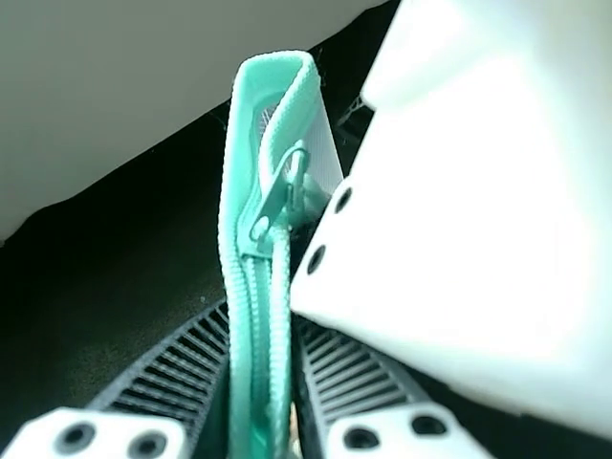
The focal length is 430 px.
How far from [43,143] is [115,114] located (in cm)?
7.0

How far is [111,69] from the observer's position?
39.0 centimetres

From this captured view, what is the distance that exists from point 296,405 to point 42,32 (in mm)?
377

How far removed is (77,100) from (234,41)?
0.156m

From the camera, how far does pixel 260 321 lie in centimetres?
11.0

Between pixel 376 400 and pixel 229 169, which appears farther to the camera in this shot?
pixel 229 169

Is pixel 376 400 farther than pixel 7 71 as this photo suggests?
No

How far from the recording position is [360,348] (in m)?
0.096

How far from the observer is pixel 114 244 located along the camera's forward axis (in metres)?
0.423

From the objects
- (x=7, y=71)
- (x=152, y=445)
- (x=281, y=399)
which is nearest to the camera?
(x=152, y=445)

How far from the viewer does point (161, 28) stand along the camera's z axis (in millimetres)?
386

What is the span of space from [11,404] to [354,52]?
1.518 ft

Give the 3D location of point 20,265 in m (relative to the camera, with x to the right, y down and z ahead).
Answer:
(-0.292, 0.037, 0.443)

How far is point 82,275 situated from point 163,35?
23.5 centimetres

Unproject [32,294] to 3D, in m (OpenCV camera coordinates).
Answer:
(-0.264, 0.063, 0.417)

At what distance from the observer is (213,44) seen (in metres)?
0.418

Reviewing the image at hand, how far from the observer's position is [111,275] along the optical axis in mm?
402

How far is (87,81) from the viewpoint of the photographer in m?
0.387

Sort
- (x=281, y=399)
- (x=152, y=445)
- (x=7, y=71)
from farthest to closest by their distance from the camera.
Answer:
(x=7, y=71) → (x=281, y=399) → (x=152, y=445)

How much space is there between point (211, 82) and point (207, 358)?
1.291 feet

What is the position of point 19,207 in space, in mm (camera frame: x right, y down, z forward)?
(-291, -22, 439)

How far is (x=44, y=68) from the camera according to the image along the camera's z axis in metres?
0.363

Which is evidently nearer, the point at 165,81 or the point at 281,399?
the point at 281,399
